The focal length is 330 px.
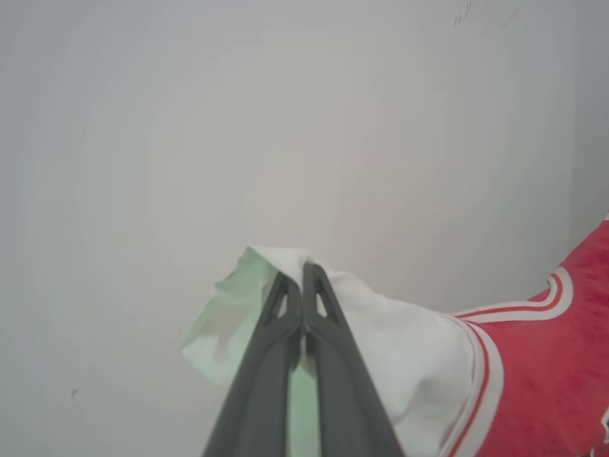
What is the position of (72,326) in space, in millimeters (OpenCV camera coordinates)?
(-200, 84, 284)

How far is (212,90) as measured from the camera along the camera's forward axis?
0.370 metres

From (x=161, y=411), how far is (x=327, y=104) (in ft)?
1.287

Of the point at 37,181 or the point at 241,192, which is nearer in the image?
the point at 37,181

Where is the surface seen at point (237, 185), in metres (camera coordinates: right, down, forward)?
(-0.080, -0.051, 0.394)

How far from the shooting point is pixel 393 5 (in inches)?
17.38

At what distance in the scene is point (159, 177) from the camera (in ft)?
1.169

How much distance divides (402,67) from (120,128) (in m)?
0.374

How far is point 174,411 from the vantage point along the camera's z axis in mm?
334

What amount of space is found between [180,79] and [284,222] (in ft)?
0.647

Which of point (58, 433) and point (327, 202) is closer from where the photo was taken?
point (58, 433)

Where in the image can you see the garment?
[603,342]

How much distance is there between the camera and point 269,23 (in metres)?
0.385

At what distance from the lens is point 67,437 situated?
0.306 meters

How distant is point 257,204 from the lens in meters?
0.403

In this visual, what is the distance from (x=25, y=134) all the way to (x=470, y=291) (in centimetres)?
56.5

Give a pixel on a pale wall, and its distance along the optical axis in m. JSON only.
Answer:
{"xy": [146, 153], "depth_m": 0.348}

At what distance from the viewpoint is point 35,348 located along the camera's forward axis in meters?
0.277
